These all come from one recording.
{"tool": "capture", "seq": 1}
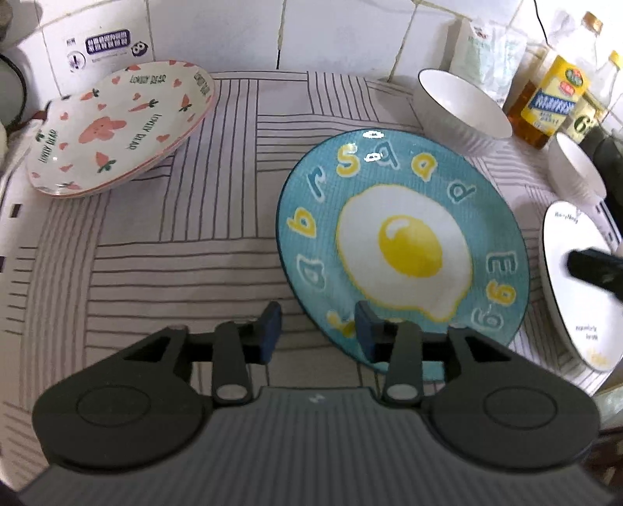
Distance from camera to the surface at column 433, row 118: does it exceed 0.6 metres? no
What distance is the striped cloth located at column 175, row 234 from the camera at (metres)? 0.191
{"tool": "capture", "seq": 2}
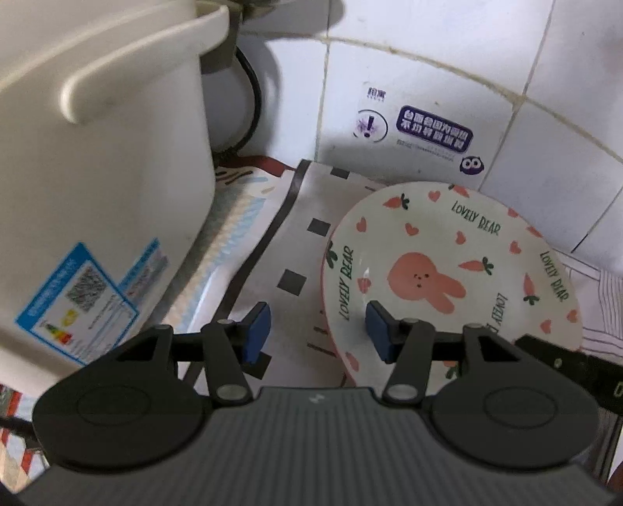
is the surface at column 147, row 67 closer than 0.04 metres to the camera no
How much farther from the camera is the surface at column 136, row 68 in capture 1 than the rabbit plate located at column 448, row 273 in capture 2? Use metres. 0.049
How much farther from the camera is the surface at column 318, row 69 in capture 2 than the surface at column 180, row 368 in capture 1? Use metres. 0.127
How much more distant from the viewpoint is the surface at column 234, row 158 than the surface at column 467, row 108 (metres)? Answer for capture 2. 0.083
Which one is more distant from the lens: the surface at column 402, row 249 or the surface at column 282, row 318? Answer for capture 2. surface at column 402, row 249
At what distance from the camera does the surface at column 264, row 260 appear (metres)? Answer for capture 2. 0.197
